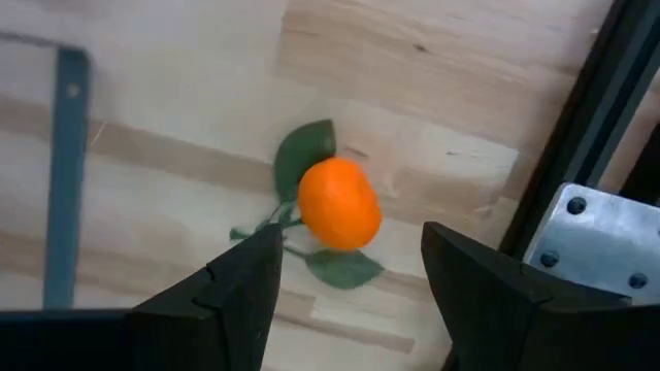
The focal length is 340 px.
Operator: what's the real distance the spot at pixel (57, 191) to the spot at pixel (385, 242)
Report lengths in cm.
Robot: Approx. 18cm.
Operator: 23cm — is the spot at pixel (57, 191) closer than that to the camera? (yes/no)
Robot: Yes.
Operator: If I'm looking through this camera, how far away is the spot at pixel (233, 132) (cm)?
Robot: Approx. 17cm.
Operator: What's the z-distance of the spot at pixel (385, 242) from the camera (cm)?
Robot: Approx. 19cm.
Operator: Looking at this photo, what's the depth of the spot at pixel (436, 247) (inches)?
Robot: Approx. 4in.
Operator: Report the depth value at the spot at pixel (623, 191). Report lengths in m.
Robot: Approx. 0.18m.
